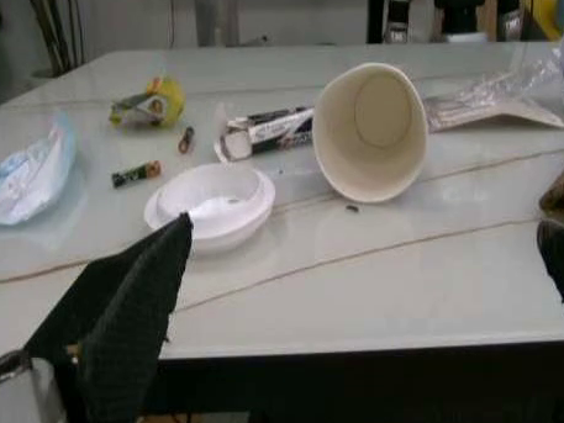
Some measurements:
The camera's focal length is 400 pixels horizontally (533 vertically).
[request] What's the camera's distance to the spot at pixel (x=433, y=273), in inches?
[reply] 9.7 inches
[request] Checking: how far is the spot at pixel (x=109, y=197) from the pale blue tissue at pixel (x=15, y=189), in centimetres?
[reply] 8.3 centimetres
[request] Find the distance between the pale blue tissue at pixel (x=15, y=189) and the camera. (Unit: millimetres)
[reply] 364 millimetres
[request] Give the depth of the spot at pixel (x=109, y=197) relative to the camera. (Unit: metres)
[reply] 0.355 metres
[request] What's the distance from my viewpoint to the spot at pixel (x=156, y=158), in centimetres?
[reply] 41.9 centimetres
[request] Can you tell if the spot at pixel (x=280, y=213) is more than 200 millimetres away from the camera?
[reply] yes
